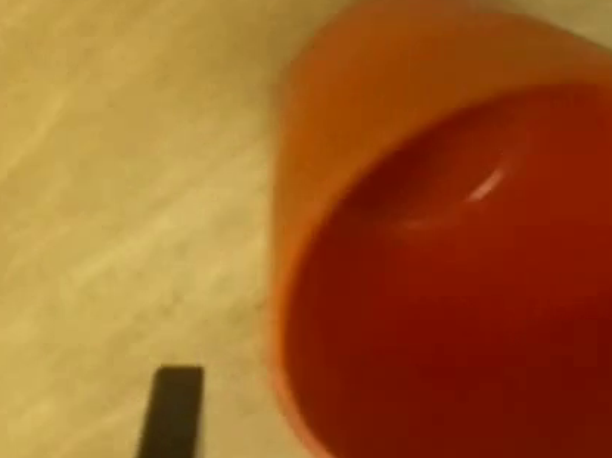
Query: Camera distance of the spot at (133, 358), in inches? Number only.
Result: 9.9
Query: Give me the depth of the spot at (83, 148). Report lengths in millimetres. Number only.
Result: 227
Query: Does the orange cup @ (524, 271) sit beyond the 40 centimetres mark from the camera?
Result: no
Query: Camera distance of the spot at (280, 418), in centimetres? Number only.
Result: 26.4
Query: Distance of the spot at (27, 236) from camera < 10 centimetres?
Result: no
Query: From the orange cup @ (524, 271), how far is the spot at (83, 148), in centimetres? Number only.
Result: 9.4
